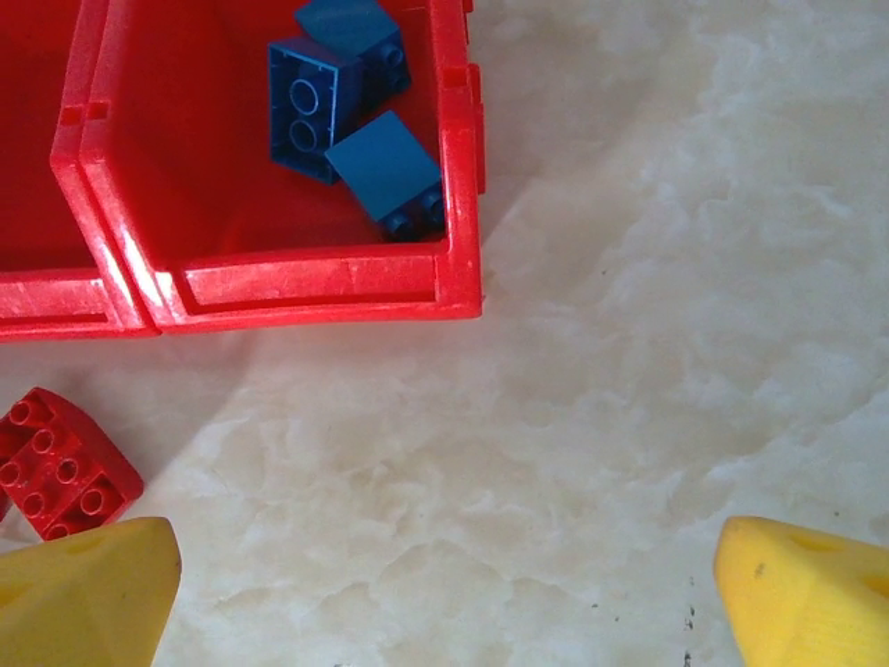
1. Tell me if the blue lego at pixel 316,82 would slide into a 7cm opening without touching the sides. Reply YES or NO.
YES.
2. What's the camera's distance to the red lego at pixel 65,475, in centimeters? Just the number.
19.8
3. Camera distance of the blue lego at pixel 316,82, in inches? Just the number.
8.3
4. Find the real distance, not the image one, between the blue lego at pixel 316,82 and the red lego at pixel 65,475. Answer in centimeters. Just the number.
17.5
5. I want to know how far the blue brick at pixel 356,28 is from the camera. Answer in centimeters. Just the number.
22.6
